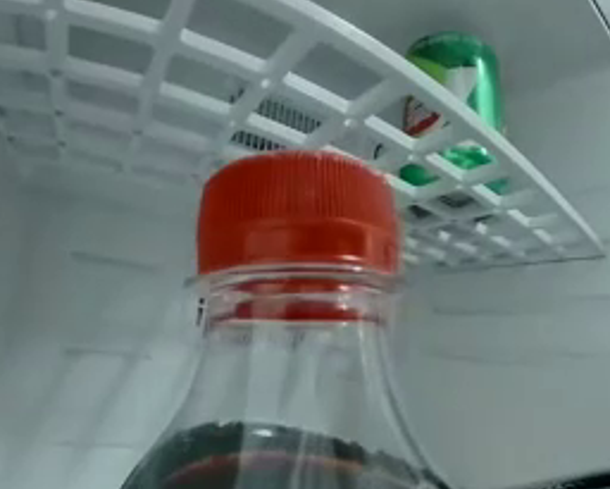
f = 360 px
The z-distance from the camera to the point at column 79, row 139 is 16 cm.
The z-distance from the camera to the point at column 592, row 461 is 18 cm.
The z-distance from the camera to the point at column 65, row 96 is 13 cm.
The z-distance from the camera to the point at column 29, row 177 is 19 cm.
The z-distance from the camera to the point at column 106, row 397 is 19 cm.
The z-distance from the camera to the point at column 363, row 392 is 9 cm.
